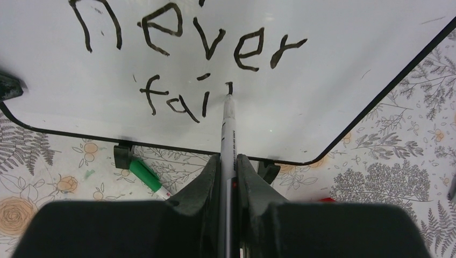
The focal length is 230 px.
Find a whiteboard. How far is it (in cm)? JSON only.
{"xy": [349, 64], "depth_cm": 15.8}
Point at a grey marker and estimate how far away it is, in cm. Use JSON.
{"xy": [228, 129], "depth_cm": 14.9}
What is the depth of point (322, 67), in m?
0.160
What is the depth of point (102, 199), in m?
0.248
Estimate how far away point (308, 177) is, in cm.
28.8
